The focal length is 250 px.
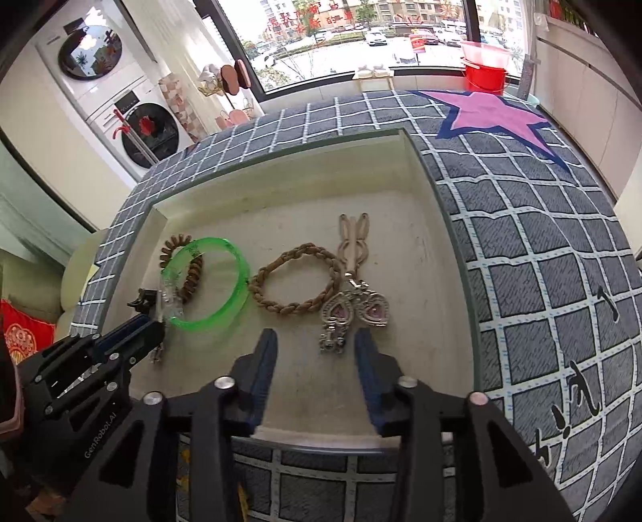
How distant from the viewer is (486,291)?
4.73 inches

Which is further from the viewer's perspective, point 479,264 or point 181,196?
point 181,196

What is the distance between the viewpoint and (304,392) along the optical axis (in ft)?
0.412

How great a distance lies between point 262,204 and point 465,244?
0.168m

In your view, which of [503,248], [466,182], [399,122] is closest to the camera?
[503,248]

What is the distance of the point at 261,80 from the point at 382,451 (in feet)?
7.270

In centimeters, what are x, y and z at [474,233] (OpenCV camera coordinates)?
(10.8, -2.8, 13.9)

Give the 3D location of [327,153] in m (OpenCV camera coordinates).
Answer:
(0.011, -0.100, 0.188)

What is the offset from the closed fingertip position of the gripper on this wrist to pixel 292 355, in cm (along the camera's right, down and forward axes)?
(-1.4, 1.0, 0.9)

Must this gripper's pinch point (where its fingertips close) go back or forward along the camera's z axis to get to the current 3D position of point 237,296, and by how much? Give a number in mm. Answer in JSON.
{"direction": "forward", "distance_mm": 28}

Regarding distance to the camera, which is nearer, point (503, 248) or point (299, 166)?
point (503, 248)

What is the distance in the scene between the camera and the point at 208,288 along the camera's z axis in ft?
0.604

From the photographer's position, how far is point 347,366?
12.6 centimetres

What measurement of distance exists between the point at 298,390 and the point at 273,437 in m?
0.039

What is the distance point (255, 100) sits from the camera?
1554mm

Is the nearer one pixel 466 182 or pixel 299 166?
pixel 466 182

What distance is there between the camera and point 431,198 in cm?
13.5

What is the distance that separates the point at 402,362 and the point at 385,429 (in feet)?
0.193

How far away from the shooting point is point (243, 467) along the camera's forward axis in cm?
11.1

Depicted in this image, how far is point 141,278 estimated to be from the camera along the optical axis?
22.5 centimetres

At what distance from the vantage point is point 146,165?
117.0 centimetres

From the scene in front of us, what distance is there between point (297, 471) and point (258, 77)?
2.222 m

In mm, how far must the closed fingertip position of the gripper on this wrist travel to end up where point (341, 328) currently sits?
16

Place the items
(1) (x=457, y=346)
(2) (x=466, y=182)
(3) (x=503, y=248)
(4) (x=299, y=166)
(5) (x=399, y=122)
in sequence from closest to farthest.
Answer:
(1) (x=457, y=346)
(3) (x=503, y=248)
(2) (x=466, y=182)
(4) (x=299, y=166)
(5) (x=399, y=122)

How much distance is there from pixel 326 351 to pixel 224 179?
0.186 meters

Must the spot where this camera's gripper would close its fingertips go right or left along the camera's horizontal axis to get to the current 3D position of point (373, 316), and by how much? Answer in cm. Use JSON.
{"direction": "right", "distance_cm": 3.1}

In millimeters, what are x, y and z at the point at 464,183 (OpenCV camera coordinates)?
(120, -73, 161)
